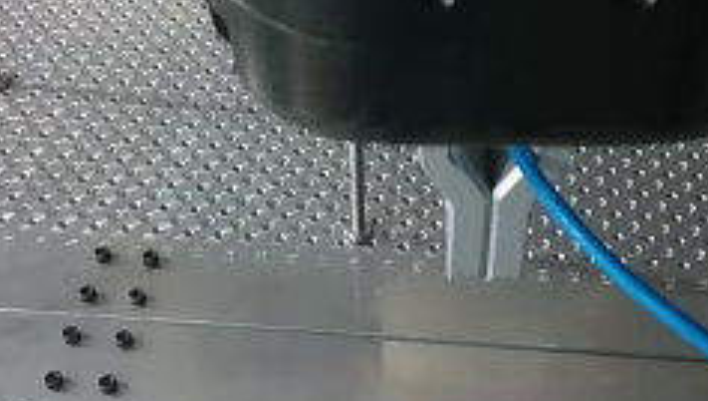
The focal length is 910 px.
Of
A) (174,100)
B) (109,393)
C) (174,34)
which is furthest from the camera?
(174,34)

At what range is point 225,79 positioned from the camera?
2.294ft

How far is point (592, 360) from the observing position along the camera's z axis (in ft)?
1.722

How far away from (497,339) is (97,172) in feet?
0.976

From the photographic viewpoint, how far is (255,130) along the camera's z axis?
0.662 metres

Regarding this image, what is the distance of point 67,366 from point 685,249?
38.7 cm

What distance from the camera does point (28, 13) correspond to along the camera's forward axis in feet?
2.483

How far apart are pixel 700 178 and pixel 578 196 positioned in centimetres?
9.0

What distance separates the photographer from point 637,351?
1.733 feet

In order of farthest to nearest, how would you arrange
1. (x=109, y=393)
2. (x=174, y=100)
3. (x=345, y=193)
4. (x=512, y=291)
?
(x=174, y=100)
(x=345, y=193)
(x=512, y=291)
(x=109, y=393)

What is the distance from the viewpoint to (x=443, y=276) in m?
0.569

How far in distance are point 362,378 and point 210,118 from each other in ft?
0.808

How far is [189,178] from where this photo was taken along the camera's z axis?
631 millimetres

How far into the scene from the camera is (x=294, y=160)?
2.102 feet

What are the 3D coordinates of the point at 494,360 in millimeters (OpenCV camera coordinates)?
(82, 94, 527)

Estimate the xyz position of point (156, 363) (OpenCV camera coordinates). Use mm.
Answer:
(-113, 94, 531)

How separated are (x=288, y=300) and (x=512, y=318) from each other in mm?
137

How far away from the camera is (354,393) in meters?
0.515

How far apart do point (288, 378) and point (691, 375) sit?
23.3 cm

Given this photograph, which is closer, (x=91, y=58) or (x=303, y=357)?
(x=303, y=357)

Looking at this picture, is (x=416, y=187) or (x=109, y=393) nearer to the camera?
(x=109, y=393)

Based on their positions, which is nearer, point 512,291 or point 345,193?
point 512,291

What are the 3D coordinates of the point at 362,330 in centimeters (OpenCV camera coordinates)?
(0.5, 7.8, 54.3)
